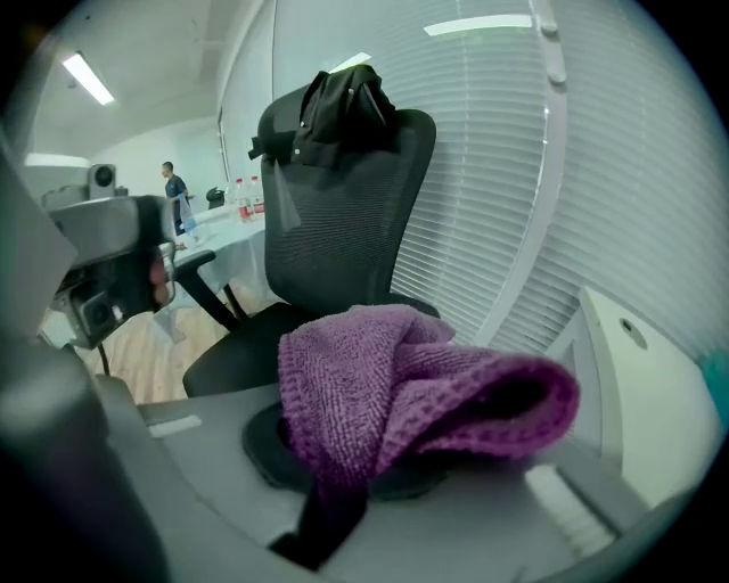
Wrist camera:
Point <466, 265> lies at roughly 0.38 m from the camera.
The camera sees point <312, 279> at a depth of 0.49 m.
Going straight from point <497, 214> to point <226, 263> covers 0.80 m.
